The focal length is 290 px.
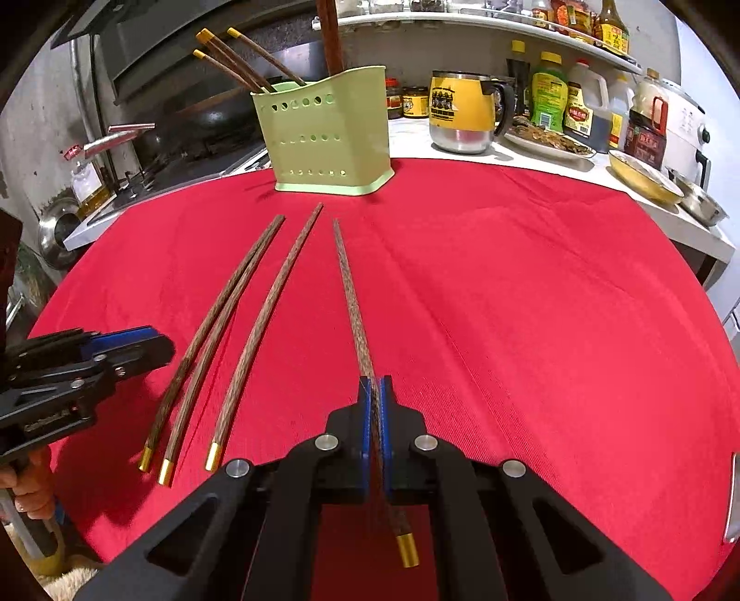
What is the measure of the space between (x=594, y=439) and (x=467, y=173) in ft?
1.015

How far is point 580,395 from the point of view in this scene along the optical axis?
120 mm

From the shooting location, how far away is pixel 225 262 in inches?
8.89

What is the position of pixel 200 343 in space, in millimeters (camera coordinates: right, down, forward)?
(-116, 19, 166)

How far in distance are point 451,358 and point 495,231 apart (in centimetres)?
13.1

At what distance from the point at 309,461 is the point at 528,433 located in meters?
0.104

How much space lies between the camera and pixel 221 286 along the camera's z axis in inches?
8.05

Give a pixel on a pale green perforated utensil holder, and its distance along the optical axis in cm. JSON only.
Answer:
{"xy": [326, 134], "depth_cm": 23.7}

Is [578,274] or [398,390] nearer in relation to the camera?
[398,390]

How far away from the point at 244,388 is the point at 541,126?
0.702 meters

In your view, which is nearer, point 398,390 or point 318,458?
point 318,458

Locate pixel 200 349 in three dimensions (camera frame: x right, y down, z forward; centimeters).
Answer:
(-11.5, 2.3, 16.5)

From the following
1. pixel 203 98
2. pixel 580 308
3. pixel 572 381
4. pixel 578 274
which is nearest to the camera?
pixel 572 381

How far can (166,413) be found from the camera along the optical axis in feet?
0.434

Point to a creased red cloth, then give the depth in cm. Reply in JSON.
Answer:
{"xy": [509, 301], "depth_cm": 16.7}

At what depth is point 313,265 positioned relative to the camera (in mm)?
207

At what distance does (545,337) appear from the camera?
147 mm

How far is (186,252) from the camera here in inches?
9.86

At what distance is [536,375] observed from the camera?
0.434 feet
